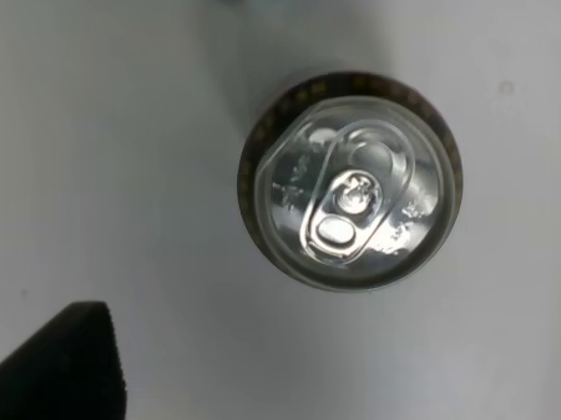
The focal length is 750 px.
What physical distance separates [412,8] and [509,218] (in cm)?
9.5

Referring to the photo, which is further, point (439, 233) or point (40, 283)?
point (40, 283)

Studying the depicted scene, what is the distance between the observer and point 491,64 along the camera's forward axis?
297mm

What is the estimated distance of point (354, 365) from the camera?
1.056 ft

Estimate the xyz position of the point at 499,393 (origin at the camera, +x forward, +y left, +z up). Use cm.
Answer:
(32.5, -9.3, -7.8)

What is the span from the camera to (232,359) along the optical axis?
0.323 m

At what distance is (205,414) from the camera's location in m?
0.329

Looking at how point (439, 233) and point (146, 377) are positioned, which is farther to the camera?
point (146, 377)

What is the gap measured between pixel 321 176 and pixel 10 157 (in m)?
0.160

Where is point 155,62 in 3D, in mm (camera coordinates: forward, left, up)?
(296, 50, 58)

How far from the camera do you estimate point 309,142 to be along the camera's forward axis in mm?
198

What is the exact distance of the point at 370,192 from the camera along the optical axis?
0.199m

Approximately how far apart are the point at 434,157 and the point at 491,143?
11.4 cm

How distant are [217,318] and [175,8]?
5.06 inches

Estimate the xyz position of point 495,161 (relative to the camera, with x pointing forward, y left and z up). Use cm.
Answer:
(30.5, -8.7, 2.0)

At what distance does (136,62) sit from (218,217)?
70mm

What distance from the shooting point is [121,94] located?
29.9 cm

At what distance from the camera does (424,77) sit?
29.8 cm

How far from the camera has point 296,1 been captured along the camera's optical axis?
291 mm

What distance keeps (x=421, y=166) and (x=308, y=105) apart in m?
0.034

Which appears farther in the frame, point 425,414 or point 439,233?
point 425,414
